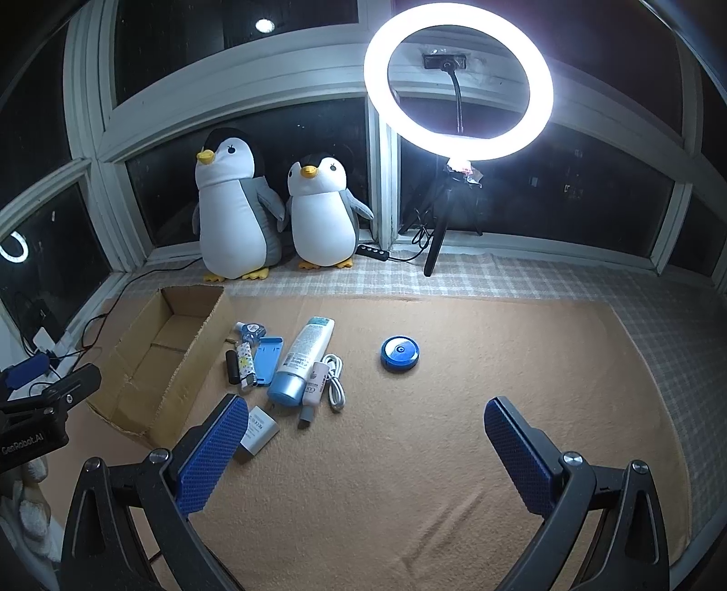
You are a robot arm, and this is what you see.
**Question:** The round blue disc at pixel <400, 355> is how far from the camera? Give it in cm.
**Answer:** approximately 35.6 cm

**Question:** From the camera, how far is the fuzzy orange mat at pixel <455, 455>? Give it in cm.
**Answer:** approximately 26.6 cm

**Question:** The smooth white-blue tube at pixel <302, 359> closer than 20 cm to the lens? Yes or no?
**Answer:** no

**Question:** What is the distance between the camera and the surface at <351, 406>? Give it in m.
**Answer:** approximately 0.319 m

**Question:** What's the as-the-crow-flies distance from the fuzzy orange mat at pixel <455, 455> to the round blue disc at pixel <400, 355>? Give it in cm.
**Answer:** approximately 14.4 cm

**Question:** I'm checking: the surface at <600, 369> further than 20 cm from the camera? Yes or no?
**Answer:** yes

